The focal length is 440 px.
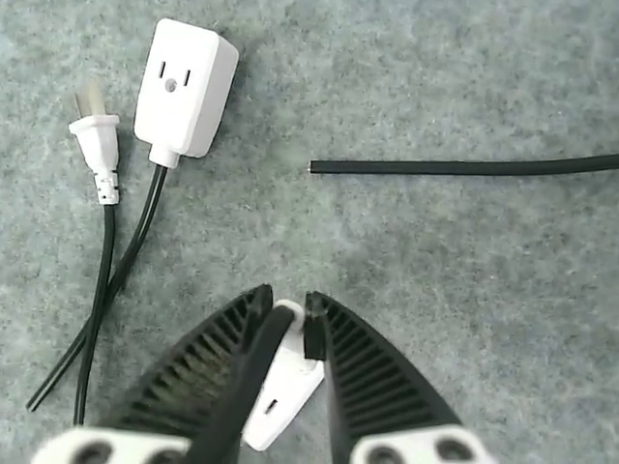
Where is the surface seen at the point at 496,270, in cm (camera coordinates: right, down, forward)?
(7.3, 1.6, 16.9)

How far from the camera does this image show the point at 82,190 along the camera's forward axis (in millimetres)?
230

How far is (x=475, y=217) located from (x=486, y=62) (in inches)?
2.50

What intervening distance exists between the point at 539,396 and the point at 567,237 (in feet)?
0.20

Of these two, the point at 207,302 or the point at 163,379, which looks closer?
the point at 163,379

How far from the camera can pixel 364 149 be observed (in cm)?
19.3

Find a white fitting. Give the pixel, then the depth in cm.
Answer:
[282,388], 17.3 cm

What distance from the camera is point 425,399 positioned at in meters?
0.09

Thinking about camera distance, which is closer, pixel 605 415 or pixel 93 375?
pixel 605 415

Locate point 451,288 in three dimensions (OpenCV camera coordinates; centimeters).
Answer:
(5.8, 2.4, 17.5)

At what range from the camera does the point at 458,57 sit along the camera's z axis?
0.18m

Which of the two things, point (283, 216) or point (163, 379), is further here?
point (283, 216)

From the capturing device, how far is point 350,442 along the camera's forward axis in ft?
0.26

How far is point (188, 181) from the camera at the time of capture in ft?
0.70

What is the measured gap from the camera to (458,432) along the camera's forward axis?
0.08 metres

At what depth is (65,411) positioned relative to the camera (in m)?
0.22

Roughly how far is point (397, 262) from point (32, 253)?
189 millimetres

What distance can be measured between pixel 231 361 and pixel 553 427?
0.421 ft
